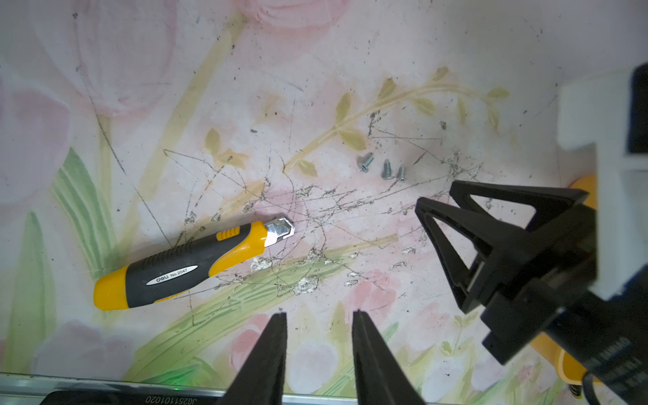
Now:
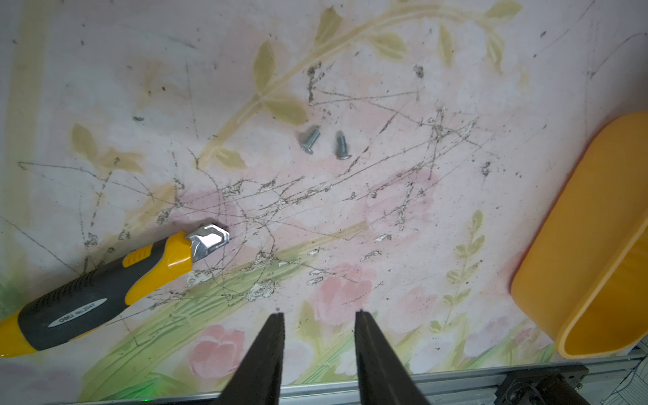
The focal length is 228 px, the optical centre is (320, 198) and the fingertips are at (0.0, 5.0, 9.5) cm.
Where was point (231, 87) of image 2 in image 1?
[319, 118]
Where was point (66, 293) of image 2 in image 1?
[169, 256]
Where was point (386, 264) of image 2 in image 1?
[409, 276]
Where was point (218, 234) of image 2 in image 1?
[287, 226]
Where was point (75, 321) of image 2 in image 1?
[167, 282]
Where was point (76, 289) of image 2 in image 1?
[177, 254]
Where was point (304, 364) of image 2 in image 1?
[328, 371]
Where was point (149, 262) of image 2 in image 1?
[237, 239]
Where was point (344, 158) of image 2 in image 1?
[388, 179]
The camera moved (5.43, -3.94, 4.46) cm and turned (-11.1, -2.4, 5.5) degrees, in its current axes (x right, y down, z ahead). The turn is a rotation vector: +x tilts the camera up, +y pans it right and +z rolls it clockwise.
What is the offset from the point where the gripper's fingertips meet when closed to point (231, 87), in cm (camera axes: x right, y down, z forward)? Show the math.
In image 1: (319, 118)
Lens distortion: small
Corrected for the turn = (319, 118) rotated by (11.1, 2.4, -5.5) degrees = (318, 64)
Parallax in x = 318 - 231 = 87 px
Pixels from centre = 318 - 320 = -2 px
Depth = (focal length · move right - pixels from centre · move ahead) / parallax = (228 · 5.43 - (-2) · 4.46) / 87 = (1238.04 - (-8.92)) / 87 = 1246.96 / 87 = 14.3 cm
Right of the camera ≈ -5.6 cm
Down from the camera ≈ -6.6 cm
Offset = (right, down, depth) - fingertips = (-5.6, -6.6, 14.3) - (0.0, 5.0, 9.5) = (-5.6, -11.6, 4.8) cm
Between the fingers? no
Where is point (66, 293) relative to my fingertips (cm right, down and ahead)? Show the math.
In image 1: (169, 256)
Lens distortion: small
Corrected for the turn = (169, 256) rotated by (11.1, 2.4, -5.5) degrees = (191, 223)
Parallax in x = 191 - 66 = 125 px
Pixels from centre = 191 - 320 = -129 px
Depth = (focal length · move right - pixels from centre · move ahead) / parallax = (228 · 5.43 - (-129) · 4.46) / 125 = (1238.04 - (-575.34)) / 125 = 1813.38 / 125 = 14.5 cm
Right of the camera ≈ -16.2 cm
Down from the camera ≈ 5.8 cm
Offset = (right, down, depth) - fingertips = (-16.2, 5.8, 14.5) - (0.0, 5.0, 9.5) = (-16.2, 0.8, 5.0) cm
Between the fingers? no
